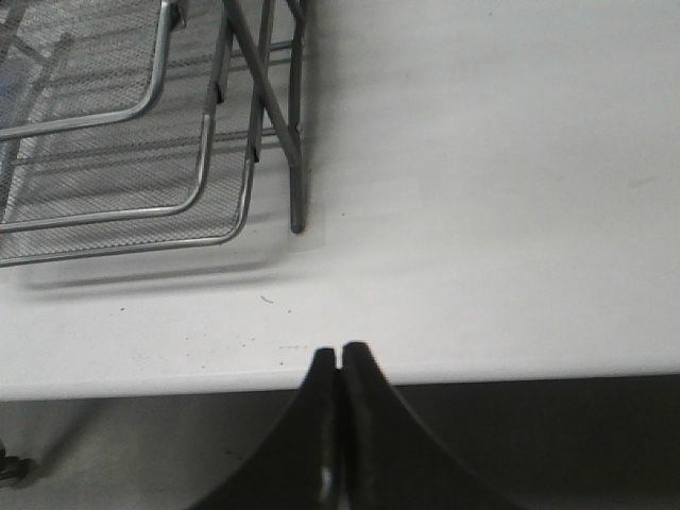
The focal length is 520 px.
measured depth of the surface at (392,413) (mm) = 83
greater camera distance (the surface at (340,308), the surface at (439,448)) = surface at (340,308)
distance from the surface at (652,234) to the surface at (340,308) (mm) = 211
